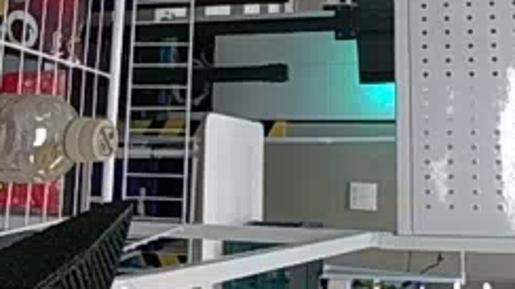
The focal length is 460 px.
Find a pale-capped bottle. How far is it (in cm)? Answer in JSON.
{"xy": [3, 138], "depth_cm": 29.0}
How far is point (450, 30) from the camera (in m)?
0.51
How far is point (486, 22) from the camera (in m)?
0.51
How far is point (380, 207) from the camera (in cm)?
209.4
